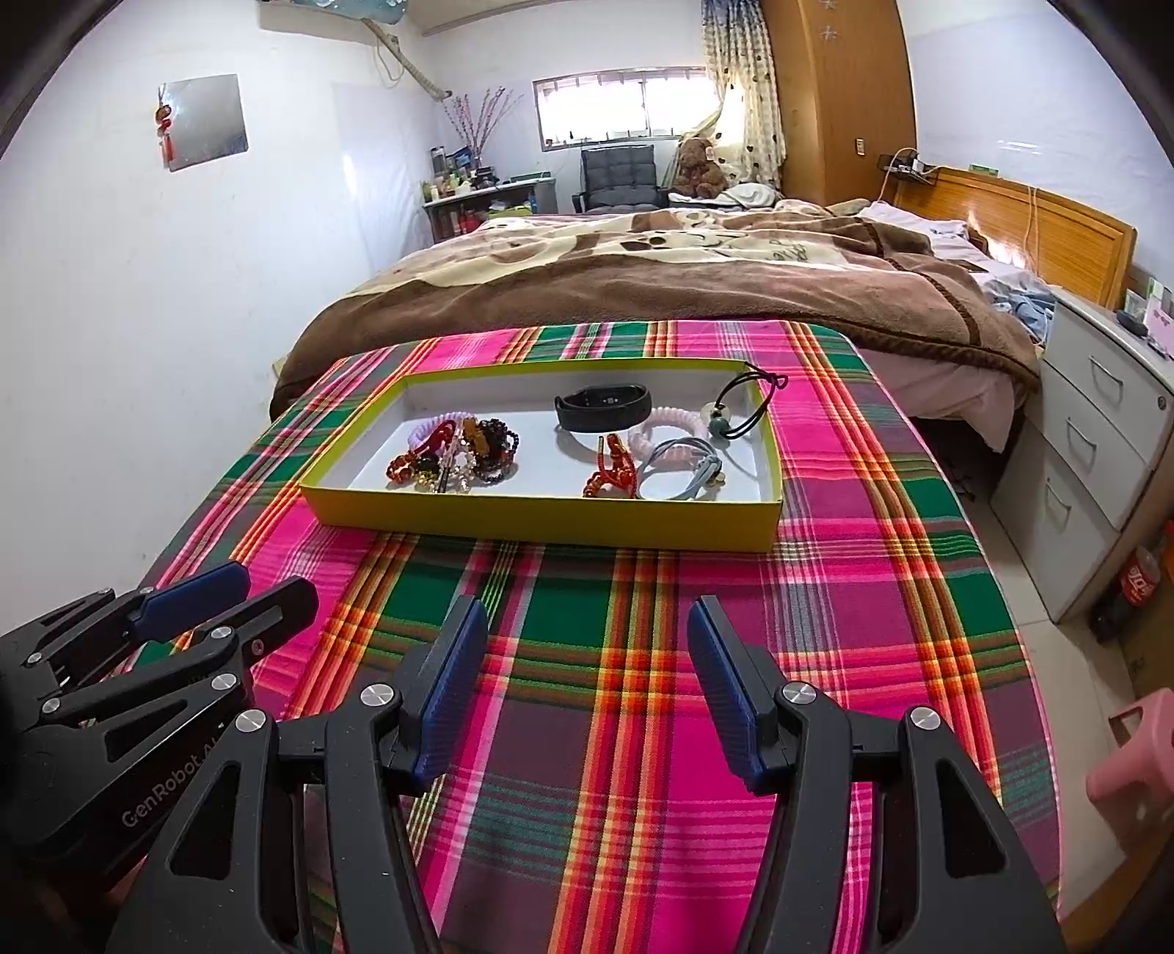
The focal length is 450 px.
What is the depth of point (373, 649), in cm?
19.2
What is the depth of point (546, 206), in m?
2.418
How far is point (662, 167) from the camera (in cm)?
226.6
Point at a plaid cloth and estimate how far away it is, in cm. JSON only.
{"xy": [588, 816], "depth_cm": 12.8}
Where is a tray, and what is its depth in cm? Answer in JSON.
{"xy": [540, 505], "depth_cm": 21.1}
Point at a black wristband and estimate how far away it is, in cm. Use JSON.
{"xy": [609, 409], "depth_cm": 27.0}
